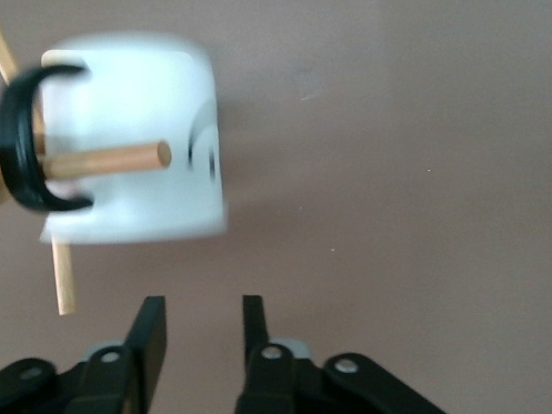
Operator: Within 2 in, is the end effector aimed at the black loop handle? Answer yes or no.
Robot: no
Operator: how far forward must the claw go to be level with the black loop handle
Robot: Around 1.0 in to go.
